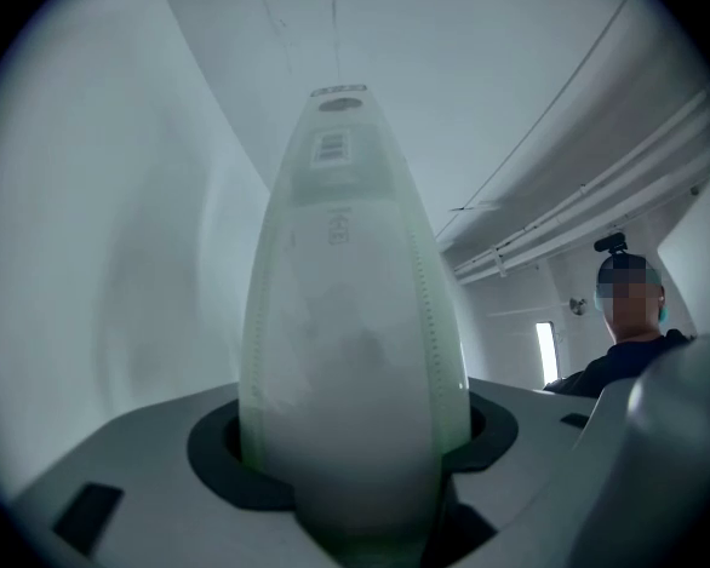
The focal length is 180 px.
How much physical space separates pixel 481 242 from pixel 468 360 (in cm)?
167.3

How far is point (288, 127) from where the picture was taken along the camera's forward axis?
0.514 m

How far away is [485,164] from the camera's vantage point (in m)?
0.841

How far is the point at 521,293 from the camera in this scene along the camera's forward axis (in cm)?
207.1

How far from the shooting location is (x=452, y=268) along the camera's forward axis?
2320 mm

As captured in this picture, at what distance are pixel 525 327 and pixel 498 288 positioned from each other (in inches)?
27.65

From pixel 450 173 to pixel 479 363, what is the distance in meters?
2.301

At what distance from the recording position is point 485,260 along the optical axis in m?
1.758

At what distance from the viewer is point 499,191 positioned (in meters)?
1.151

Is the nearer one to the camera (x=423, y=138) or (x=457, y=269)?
(x=423, y=138)

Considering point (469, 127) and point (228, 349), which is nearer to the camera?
point (228, 349)

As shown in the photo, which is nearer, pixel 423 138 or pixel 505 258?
pixel 423 138

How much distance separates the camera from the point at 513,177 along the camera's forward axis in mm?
974

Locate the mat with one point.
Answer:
[347,336]

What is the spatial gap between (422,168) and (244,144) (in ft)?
2.789

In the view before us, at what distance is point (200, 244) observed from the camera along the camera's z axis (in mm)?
338

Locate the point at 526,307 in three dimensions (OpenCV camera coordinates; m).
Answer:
(2.436, 0.339, 2.021)

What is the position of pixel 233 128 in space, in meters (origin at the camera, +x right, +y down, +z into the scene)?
(-0.420, -0.529, 0.443)
